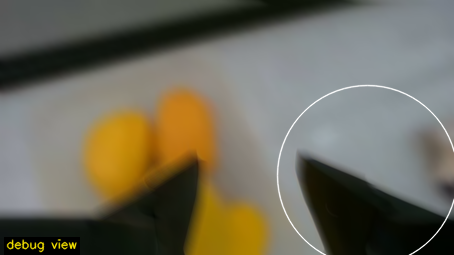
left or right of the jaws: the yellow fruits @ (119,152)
Left.
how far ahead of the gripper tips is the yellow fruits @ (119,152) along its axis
0.044m.
